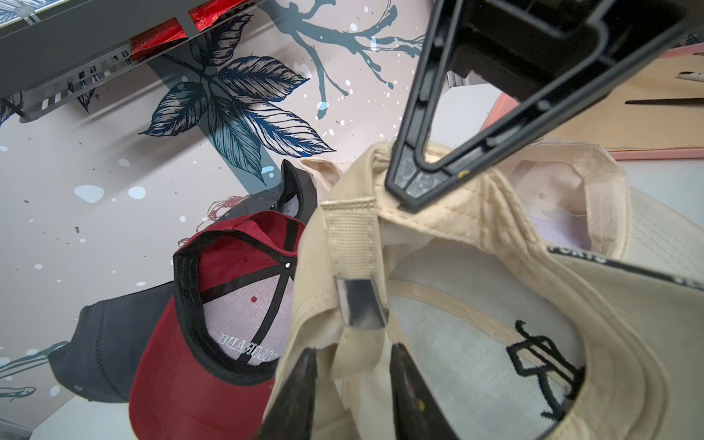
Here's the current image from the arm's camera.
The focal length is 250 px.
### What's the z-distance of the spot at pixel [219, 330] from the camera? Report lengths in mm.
315 mm

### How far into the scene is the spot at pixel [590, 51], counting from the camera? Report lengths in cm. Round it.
7 cm

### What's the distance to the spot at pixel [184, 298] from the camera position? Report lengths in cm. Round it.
29 cm

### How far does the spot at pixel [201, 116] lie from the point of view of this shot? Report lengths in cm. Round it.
47 cm

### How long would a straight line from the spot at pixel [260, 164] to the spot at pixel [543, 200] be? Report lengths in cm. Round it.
51 cm

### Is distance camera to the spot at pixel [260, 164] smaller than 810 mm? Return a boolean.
True

